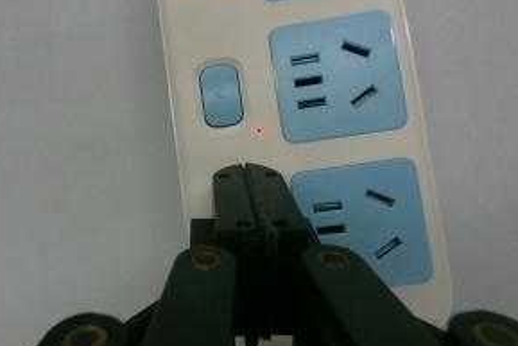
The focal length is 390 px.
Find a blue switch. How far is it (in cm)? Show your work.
Pixel: (221, 95)
Opposite edges: (217, 65), (225, 125)
Size in pixels = √((225 - 217)² + (125 - 65)²) = 61 px
Physical size ≈ 1.8 cm
Depth = focal length · physical size / size in pixels = 390 · 1.8 / 61 = 11.5 cm
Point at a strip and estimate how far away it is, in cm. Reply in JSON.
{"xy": [334, 81], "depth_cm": 10.9}
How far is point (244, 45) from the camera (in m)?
0.11
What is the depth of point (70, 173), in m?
0.15
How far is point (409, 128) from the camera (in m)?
0.11
